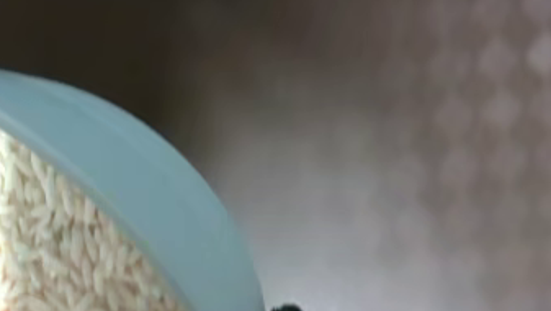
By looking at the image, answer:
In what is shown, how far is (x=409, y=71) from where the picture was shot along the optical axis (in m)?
0.183

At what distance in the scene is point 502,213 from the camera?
0.631 ft

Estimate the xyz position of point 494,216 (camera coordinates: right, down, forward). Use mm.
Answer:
(78, 22, 192)

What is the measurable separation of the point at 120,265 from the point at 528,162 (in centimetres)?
15.0

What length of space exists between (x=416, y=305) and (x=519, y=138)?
7.0cm

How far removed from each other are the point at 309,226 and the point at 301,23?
0.069 metres

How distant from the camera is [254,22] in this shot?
0.578 feet

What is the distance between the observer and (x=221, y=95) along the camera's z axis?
0.583 feet

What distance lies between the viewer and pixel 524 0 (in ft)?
0.605

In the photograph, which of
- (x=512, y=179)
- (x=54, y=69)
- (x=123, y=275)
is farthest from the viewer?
(x=512, y=179)

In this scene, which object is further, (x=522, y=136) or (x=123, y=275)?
(x=522, y=136)

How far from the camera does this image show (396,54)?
18.2cm

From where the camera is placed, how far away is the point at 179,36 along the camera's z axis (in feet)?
0.572

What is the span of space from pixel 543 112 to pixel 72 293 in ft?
0.542

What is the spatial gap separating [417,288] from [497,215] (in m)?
0.039

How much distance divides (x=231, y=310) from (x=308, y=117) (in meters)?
0.108

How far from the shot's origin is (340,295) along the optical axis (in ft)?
0.622

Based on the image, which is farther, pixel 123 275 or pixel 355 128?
pixel 355 128

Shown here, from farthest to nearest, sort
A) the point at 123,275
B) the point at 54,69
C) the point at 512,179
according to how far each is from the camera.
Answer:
the point at 512,179
the point at 54,69
the point at 123,275

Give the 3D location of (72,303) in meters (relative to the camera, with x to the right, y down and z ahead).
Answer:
(-0.040, 0.029, 0.105)

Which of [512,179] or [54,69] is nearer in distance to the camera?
[54,69]

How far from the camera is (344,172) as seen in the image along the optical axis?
0.606ft

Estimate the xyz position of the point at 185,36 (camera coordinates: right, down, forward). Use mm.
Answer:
(-30, -39, 174)
